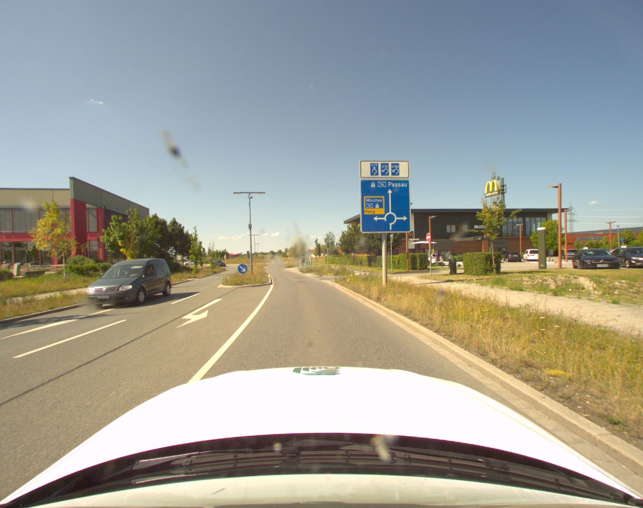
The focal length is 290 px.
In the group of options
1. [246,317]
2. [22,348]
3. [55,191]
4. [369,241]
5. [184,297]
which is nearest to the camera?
[22,348]

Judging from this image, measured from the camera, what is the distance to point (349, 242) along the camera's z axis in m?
44.5

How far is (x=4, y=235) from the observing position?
3778cm

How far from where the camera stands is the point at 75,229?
113 feet

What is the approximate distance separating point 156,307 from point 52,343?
4357mm

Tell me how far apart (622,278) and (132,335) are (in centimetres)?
2045

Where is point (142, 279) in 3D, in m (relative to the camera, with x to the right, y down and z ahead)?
(-7.14, 1.02, 11.30)

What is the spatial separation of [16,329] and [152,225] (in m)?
36.1

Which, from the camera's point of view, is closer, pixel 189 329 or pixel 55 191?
pixel 189 329

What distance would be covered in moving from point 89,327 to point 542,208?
228 ft

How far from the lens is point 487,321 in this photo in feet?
18.3

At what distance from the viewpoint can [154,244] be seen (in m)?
38.5

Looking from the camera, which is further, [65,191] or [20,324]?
[65,191]

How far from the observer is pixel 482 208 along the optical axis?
1765cm

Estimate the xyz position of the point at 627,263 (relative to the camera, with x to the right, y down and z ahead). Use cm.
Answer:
(2135, 64, 2090)

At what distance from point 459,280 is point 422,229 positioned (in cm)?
4041

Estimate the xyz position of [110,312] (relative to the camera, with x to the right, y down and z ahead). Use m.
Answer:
(-7.10, 1.94, 9.52)

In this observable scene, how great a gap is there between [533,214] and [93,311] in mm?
69535

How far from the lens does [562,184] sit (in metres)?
21.0

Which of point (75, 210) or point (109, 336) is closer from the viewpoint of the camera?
point (109, 336)

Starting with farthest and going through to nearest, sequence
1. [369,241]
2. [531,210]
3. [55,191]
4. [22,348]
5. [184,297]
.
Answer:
[531,210] > [55,191] > [369,241] > [184,297] > [22,348]

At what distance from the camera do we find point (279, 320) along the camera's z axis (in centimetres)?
728

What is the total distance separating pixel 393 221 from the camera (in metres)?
14.3
